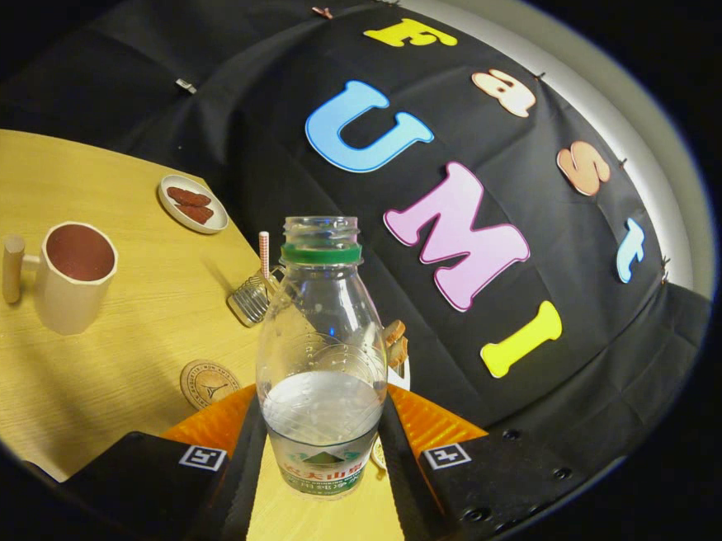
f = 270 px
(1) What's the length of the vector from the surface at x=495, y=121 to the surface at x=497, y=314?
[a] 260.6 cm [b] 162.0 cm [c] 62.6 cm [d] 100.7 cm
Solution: [c]
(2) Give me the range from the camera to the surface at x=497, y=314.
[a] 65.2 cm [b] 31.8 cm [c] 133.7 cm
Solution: [a]
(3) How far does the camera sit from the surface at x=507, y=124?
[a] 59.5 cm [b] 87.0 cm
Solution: [a]
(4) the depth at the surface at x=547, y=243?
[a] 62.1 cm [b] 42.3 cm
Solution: [a]
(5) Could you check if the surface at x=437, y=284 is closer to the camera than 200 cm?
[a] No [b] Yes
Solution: [b]
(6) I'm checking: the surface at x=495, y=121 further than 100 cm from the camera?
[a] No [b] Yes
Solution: [a]
